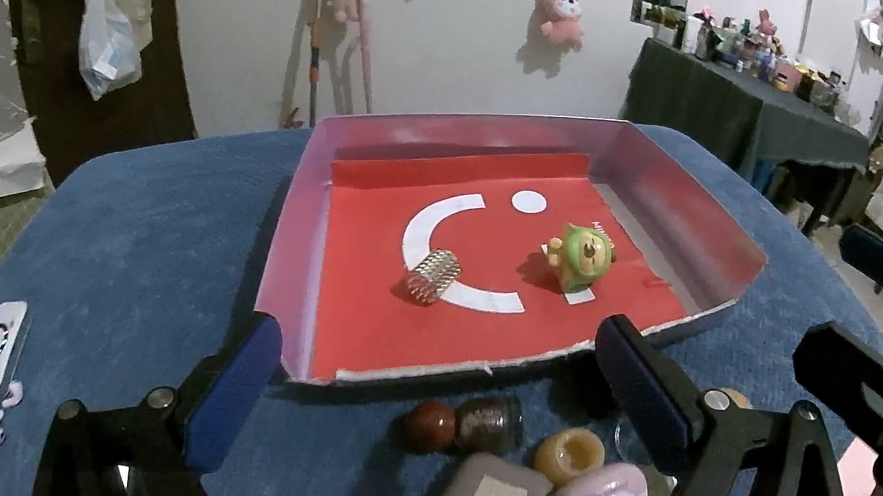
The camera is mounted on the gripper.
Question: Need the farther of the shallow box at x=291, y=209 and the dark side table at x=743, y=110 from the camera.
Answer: The dark side table

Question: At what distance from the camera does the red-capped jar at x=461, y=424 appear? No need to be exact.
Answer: 16 cm

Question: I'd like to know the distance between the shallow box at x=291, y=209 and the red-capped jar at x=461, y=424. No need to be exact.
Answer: 16 cm

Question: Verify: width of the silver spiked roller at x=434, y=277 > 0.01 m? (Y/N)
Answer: Y

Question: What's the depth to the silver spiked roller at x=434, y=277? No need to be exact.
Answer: 24 cm

